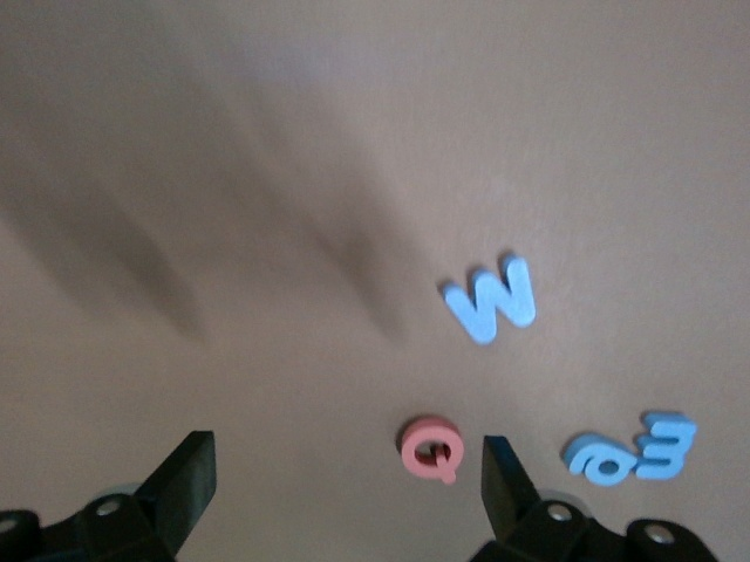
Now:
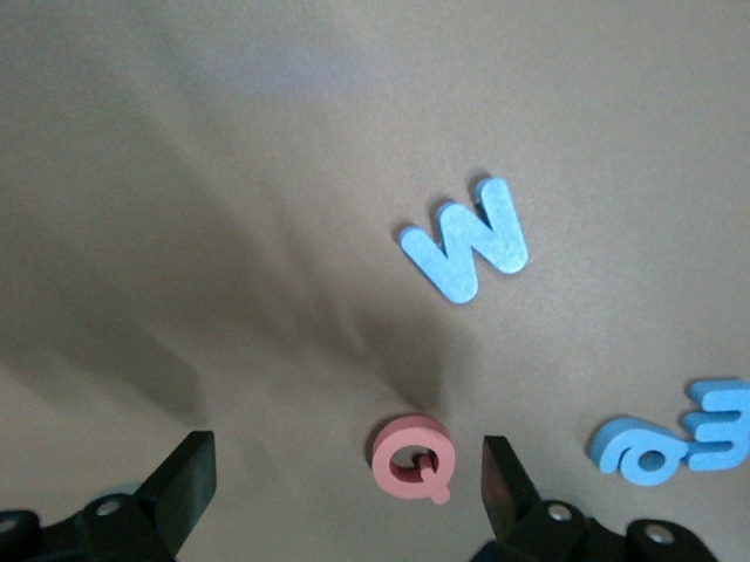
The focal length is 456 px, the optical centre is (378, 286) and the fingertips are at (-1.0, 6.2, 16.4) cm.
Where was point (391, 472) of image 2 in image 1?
[415, 457]
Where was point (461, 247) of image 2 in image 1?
[487, 305]
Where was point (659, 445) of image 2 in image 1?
[615, 457]
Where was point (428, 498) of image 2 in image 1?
[439, 479]
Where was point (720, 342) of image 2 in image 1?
[670, 386]
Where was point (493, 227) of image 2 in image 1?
[513, 293]
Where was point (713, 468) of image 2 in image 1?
[653, 477]
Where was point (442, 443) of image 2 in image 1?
[454, 439]
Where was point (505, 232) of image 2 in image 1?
[521, 296]
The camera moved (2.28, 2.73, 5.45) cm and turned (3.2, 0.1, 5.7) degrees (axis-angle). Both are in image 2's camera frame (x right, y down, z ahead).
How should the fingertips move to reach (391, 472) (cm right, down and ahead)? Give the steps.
Same point in image 1: (415, 457)
Lens distortion: small
Corrected for the turn = (415, 457) rotated by (-3.2, -0.1, -5.7) degrees = (433, 482)
Parallax in x = 433 − 391 = 42 px
Pixels from centre = 433 − 378 = 55 px
Depth = (focal length × move right − pixels from centre × move ahead) / parallax = (456 × 2.28 − 55 × 5.45) / 42 = (1039.68 − 299.75) / 42 = 739.93 / 42 = 17.6 cm
Right of the camera = (x − centre x) × depth / focal length = (391 − 378) × 17.6 / 456 = 0.5 cm
Down from the camera = (y − centre y) × depth / focal length = (472 − 286) × 17.6 / 456 = 7.2 cm
Offset = (right, down, depth) − fingertips = (0.5, 7.2, 17.6) − (-1.0, 6.2, 16.4) = (1.5, 1.0, 1.2) cm
Between the fingers? maybe
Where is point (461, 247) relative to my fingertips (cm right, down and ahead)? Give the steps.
Same point in image 1: (487, 305)
Lens distortion: small
Corrected for the turn = (487, 305) rotated by (-3.2, -0.1, -5.7) degrees = (489, 320)
Parallax in y = 320 − 247 = 73 px
Pixels from centre = 320 − 286 = 34 px
Depth = (focal length × move down − pixels from centre × move ahead) / parallax = (456 × 2.73 − 34 × 5.45) / 73 = (1244.88 − 185.3) / 73 = 1059.58 / 73 = 14.5 cm
Right of the camera = (x − centre x) × depth / focal length = (461 − 378) × 14.5 / 456 = 2.6 cm
Down from the camera = (y − centre y) × depth / focal length = (247 − 286) × 14.5 / 456 = -1.2 cm
Offset = (right, down, depth) − fingertips = (2.6, -1.2, 14.5) − (-1.0, 6.2, 16.4) = (3.6, -7.4, -1.9) cm
Between the fingers? no
